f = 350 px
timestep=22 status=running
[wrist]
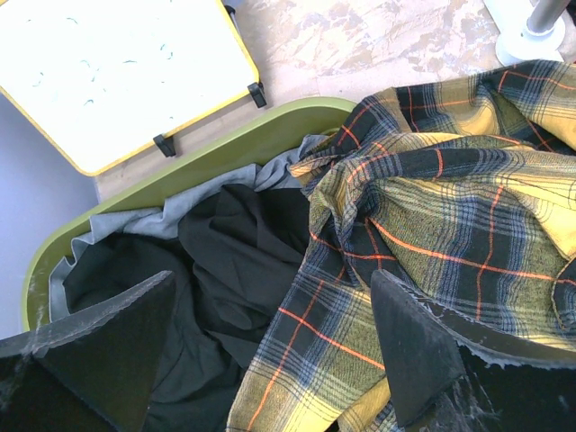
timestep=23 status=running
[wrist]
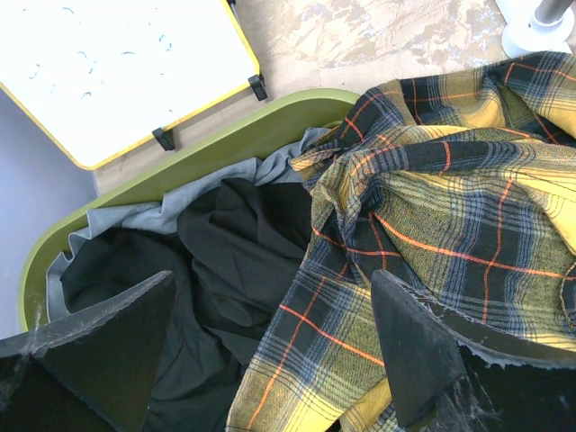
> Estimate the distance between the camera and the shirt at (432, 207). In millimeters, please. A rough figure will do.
184 mm
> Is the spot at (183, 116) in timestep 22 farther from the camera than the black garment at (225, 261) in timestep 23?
yes
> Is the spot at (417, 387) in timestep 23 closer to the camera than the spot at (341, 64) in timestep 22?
yes
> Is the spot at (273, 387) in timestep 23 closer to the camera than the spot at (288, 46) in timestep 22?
yes
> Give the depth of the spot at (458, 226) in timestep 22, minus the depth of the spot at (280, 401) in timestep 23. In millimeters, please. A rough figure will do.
-43 mm
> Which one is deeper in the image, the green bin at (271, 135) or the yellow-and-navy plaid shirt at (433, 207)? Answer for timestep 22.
the green bin
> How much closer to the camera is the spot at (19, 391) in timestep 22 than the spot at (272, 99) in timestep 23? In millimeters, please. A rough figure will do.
396 mm
